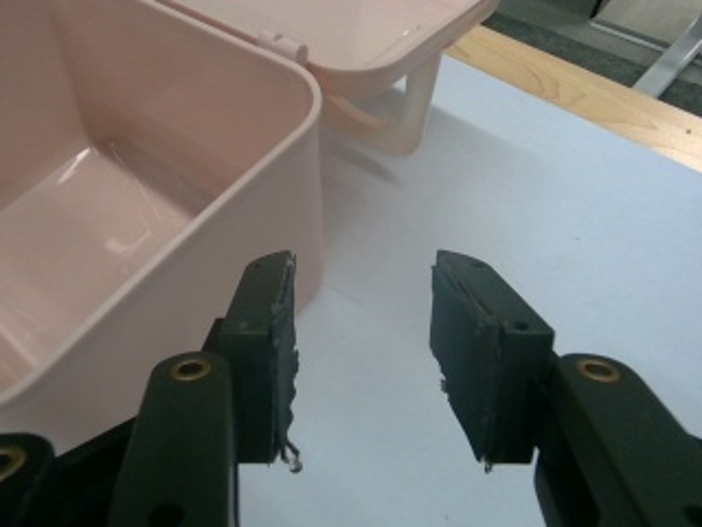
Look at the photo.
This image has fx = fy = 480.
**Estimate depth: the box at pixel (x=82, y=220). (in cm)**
30 cm

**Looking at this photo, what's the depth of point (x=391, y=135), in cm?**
31 cm

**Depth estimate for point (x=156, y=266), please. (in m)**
0.13 m

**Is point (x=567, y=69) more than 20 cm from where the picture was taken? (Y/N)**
Y

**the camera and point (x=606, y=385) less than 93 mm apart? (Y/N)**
Y

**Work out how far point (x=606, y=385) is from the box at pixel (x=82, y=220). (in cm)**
31 cm

